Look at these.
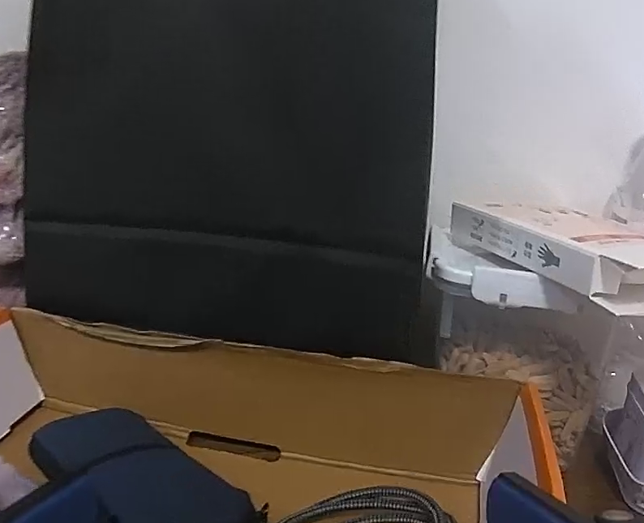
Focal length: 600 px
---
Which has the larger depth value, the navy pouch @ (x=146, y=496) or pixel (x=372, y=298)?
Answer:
pixel (x=372, y=298)
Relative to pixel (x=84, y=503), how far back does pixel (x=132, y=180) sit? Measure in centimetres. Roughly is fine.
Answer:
23
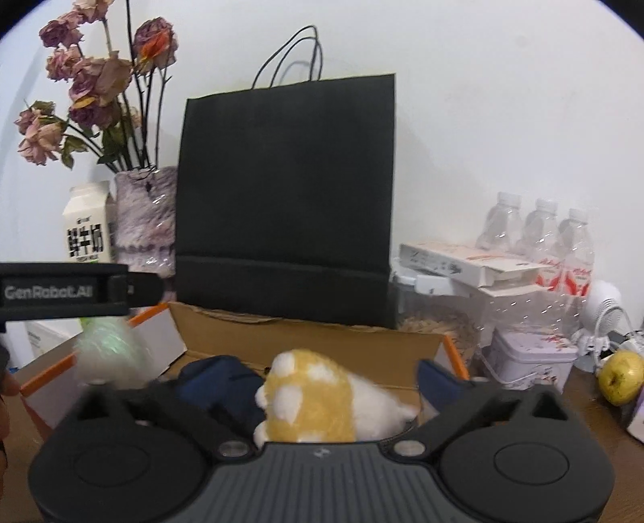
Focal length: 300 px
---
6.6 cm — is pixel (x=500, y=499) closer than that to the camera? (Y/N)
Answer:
Y
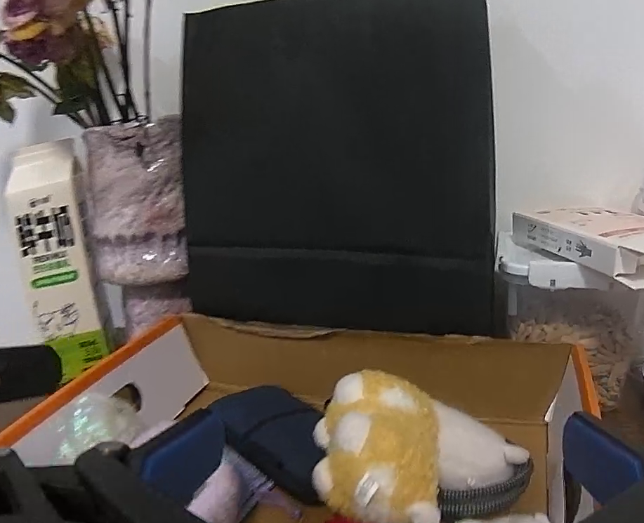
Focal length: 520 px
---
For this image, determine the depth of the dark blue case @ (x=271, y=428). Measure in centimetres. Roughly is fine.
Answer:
33
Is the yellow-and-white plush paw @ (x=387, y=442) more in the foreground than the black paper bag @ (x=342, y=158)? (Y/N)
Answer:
Y
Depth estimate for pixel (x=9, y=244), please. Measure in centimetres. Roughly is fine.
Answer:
71
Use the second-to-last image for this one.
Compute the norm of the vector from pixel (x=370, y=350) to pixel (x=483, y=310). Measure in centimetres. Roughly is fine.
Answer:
13
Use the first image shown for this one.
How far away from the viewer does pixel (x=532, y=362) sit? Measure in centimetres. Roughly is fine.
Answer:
32
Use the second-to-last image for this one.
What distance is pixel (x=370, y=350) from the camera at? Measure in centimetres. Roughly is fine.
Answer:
30
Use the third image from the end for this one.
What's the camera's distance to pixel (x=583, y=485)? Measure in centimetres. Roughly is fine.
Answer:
32
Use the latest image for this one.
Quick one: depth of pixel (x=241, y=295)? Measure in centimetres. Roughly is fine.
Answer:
43
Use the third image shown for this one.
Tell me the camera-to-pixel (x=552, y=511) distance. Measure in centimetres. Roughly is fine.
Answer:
26
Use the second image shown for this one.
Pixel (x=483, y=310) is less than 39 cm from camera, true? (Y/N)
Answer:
Y
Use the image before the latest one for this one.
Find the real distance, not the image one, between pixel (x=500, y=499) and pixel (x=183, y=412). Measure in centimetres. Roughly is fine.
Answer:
7
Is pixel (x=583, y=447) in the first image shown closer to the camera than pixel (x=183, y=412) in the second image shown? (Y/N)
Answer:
N
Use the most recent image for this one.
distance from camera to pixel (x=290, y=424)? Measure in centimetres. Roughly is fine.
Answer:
33
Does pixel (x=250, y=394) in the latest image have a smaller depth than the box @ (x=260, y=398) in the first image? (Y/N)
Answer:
N
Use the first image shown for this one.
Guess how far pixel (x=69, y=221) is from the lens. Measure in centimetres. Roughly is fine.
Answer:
35
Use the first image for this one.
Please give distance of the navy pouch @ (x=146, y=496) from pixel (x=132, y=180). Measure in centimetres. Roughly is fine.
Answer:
18
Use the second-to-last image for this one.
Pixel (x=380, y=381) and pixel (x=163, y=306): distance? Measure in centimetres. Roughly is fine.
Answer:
27
